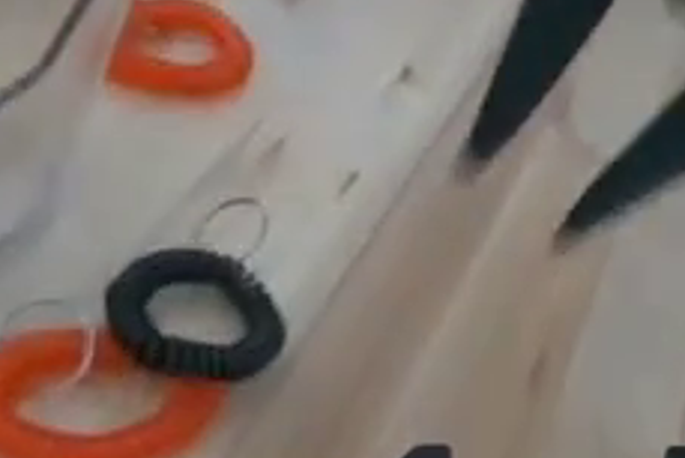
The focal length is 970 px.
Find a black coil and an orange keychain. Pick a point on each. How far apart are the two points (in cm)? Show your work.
Black coil: pixel (174, 357), depth ≈ 23.4 cm
Orange keychain: pixel (166, 16), depth ≈ 33.5 cm
Difference in the image plane ≈ 12.0 cm
Depth difference = 33.5 − 23.4 = 10.1 cm
Total distance = √(difference in the image plane² + depth difference²) = √(12.0² + 10.1²) = 15.7 cm
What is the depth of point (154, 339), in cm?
23.4
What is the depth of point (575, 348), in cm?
32.8
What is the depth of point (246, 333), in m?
0.257
